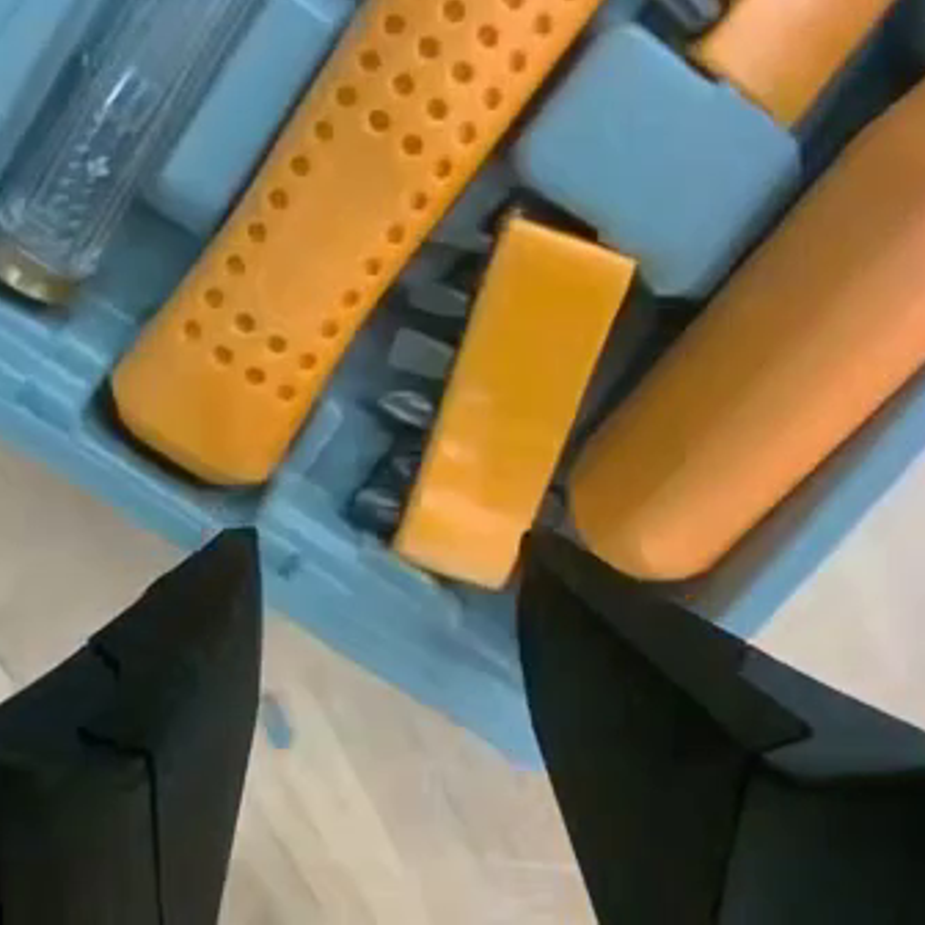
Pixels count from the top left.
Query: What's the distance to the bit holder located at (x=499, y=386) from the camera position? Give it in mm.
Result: 114 millimetres.
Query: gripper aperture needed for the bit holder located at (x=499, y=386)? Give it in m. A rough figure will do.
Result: 0.02 metres.
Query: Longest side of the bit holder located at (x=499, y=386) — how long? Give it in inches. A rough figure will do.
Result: 2 inches.
